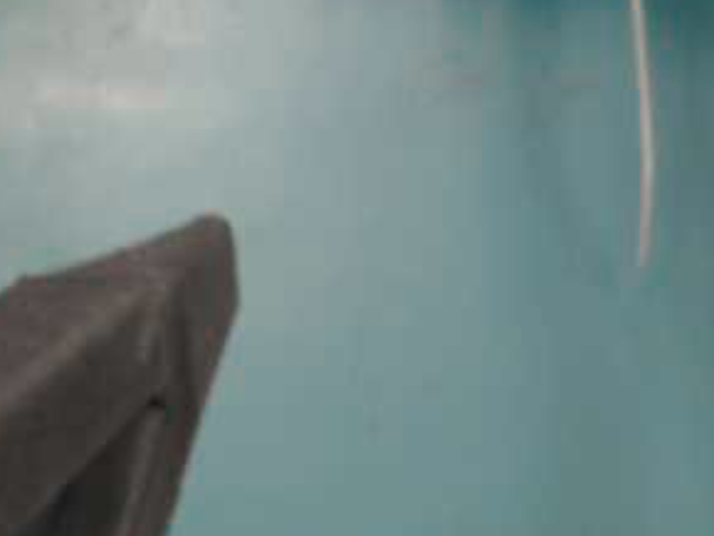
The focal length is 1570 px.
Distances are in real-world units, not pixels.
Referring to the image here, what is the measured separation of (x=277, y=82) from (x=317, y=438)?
114 millimetres

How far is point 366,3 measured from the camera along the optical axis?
44.6 centimetres

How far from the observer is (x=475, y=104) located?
421mm

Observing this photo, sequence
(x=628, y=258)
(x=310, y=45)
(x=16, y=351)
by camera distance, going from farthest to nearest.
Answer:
(x=310, y=45)
(x=628, y=258)
(x=16, y=351)

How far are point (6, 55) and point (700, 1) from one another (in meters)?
0.196

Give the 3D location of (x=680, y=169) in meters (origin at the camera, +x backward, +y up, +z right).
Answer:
(-0.407, 0.026, 0.085)

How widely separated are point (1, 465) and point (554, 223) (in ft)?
0.978

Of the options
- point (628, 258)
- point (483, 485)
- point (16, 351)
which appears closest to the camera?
point (16, 351)

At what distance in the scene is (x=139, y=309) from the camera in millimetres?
138

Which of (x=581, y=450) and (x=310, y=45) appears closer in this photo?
(x=581, y=450)

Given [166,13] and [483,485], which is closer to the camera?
[483,485]

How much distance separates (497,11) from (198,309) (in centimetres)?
30.4

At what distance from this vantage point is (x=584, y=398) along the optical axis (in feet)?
1.189

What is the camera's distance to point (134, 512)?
0.463 ft

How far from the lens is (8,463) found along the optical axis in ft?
0.357

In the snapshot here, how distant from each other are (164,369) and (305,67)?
29.6cm

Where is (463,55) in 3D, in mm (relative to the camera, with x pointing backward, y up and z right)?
(-433, 59, 29)

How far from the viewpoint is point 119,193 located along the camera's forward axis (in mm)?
401

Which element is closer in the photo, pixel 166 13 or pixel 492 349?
pixel 492 349

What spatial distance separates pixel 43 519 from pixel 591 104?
1.008ft

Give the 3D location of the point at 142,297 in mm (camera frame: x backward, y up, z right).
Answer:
(-140, -3, -19)

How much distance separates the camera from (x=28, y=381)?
116 mm

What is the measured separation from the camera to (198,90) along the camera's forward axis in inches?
16.70
